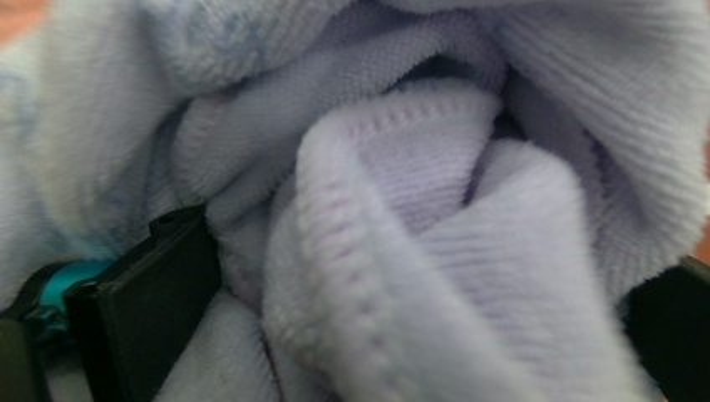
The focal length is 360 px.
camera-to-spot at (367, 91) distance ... 6.9 cm.
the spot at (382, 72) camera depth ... 6.8 cm.
